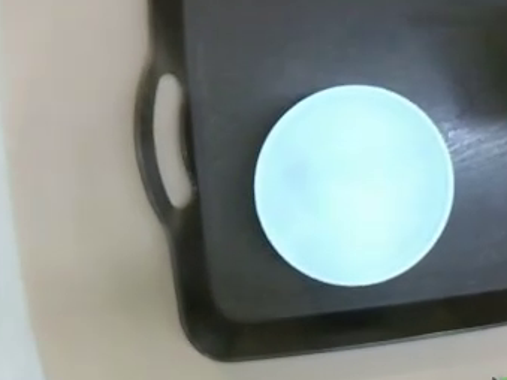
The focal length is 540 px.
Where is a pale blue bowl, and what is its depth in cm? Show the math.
Pixel: (353, 184)
Edges: (353, 86), (353, 286)
Size in pixels = 286 - 86 = 200 px
Physical size ~ 12.0 cm
Distance from the camera = focal length * physical size / size in pixels = 540 * 12.0 / 200 = 32.4 cm
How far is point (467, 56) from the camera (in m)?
0.376
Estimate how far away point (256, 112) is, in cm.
34.9
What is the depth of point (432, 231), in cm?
32.7
